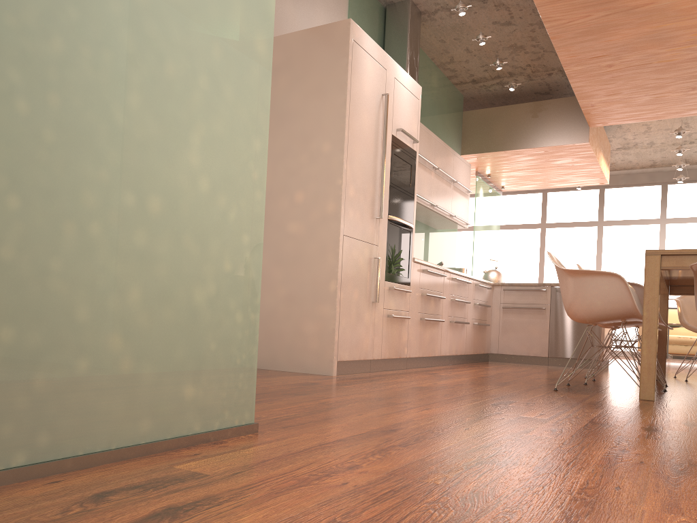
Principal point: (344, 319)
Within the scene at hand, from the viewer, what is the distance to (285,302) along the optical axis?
4.00 m

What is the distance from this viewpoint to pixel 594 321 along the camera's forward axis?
3.58 m

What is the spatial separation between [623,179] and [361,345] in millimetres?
8807

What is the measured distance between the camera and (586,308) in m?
3.52

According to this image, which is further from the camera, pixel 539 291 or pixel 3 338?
pixel 539 291

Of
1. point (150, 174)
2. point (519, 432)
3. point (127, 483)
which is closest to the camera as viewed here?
point (127, 483)

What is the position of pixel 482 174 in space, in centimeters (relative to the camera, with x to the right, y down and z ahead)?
(201, -211, 874)

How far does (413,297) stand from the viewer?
4.87 metres

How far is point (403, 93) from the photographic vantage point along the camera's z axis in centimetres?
456

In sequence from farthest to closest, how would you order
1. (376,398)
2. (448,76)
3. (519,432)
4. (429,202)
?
(448,76) > (429,202) > (376,398) > (519,432)

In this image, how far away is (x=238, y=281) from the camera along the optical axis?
164cm

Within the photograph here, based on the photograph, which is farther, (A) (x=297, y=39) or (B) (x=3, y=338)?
(A) (x=297, y=39)

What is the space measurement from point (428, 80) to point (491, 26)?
0.96m

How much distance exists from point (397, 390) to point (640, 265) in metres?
9.22

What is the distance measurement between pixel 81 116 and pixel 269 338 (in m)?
2.89

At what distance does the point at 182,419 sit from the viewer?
4.85 feet

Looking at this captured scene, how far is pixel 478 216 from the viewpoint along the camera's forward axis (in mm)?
8684

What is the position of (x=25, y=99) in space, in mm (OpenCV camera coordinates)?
(-584, -405, 1103)

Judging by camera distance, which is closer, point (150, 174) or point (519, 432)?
point (150, 174)

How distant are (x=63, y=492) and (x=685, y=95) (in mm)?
6808

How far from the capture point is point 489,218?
916 centimetres

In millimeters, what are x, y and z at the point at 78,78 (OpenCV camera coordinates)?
(-528, -480, 1196)

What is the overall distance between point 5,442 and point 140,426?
314 millimetres
